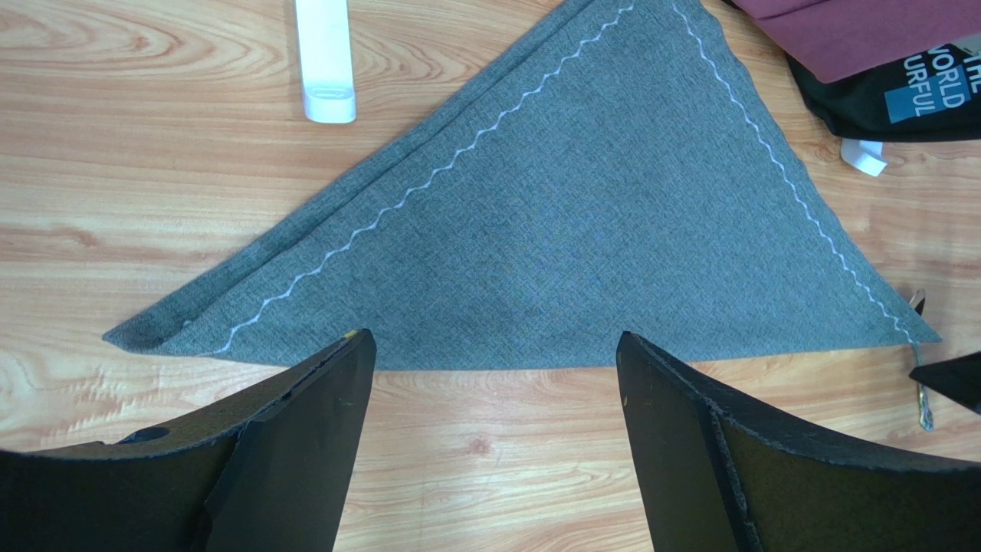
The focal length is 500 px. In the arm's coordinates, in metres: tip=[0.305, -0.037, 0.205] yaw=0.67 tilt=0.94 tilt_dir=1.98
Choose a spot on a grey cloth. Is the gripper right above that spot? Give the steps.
Grey cloth: at (591, 208)
Spot straight below the gripper: (398, 313)
Offset right in the picture ≈ 0.147 m
Offset up in the picture ≈ 0.080 m
Picture right, in the arm's axes = (cos(yaw), sin(yaw)) = (cos(0.67), sin(0.67)) = (0.784, 0.621)
Picture up, in the arm's axes = (-sin(yaw), cos(yaw)) = (-0.621, 0.784)
Move = offset right · picture right + offset up · picture up = 0.147 · (0.784, 0.621) + 0.080 · (-0.621, 0.784) = (0.066, 0.154) m
Goal = tip + move = (0.305, -0.037) + (0.066, 0.154) = (0.371, 0.117) m
Length of the move = √(0.066² + 0.154²) = 0.168 m
Lined up (within 0.02 m)? 0.168 ≥ 0.02, so no
